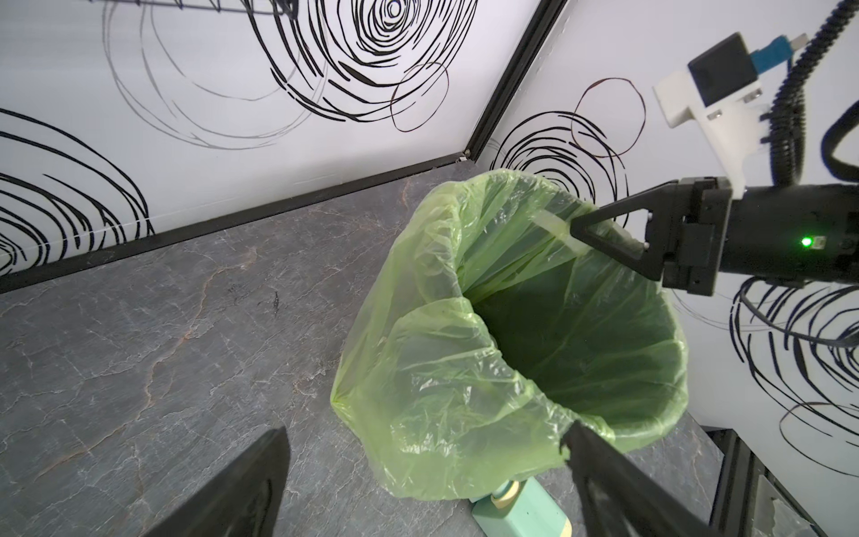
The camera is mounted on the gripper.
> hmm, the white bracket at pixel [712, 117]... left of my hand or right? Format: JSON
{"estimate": "right"}
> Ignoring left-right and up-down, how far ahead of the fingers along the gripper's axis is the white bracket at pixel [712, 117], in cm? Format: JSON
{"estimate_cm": 15.2}
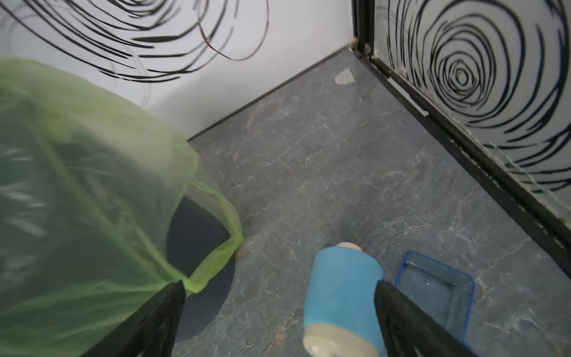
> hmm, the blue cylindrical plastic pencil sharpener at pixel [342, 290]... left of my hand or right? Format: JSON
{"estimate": "right"}
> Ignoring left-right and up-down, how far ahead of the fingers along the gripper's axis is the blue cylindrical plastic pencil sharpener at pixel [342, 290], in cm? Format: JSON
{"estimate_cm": 2.9}
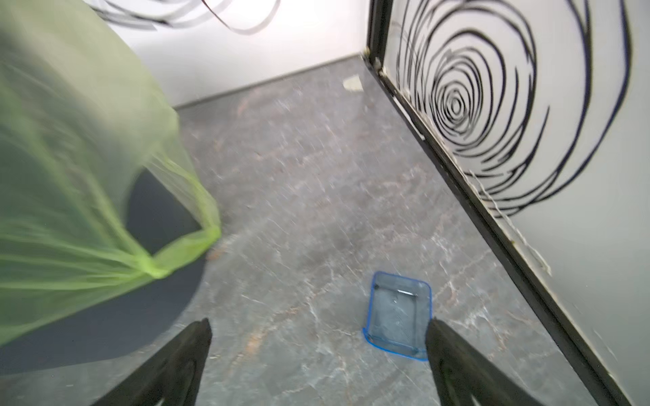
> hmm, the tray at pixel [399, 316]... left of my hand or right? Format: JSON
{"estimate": "right"}
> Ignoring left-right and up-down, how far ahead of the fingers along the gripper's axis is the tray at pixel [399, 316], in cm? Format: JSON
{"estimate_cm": 8.4}
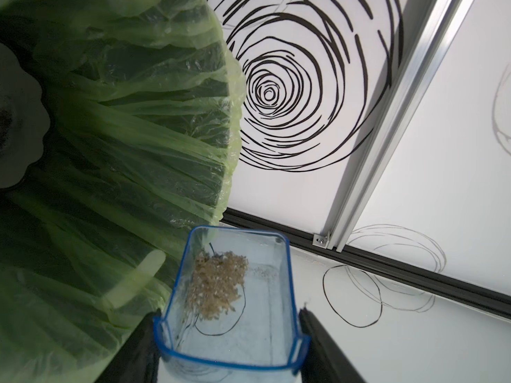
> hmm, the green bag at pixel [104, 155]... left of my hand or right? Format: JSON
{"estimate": "left"}
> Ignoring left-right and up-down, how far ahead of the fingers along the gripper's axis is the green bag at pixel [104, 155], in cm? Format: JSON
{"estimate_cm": 16.7}
